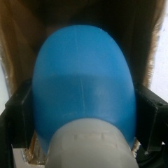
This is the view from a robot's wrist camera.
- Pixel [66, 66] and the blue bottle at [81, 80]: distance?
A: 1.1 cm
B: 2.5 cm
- A
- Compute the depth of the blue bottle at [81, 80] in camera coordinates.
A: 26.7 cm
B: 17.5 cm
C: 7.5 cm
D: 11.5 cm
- C
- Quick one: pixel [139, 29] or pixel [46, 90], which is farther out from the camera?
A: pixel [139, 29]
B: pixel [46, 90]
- A
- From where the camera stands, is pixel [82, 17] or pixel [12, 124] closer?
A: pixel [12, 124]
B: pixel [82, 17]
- A
